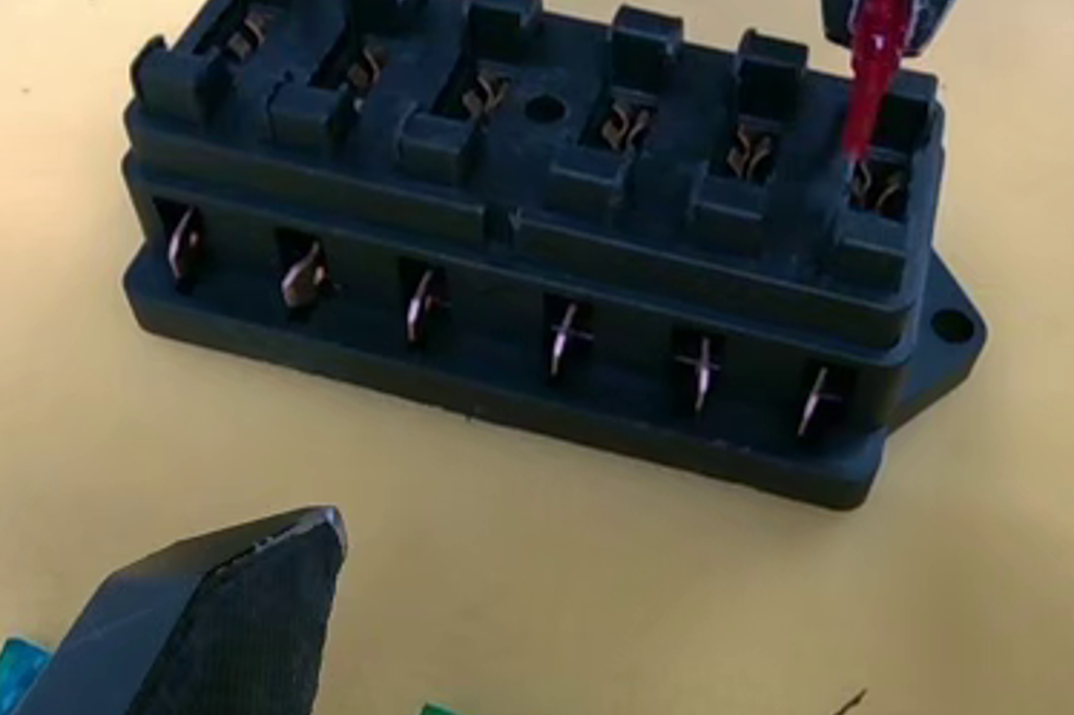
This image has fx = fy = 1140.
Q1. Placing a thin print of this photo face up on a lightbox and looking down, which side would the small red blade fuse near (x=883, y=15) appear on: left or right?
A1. right

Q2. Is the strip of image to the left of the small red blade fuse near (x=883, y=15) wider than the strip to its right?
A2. yes

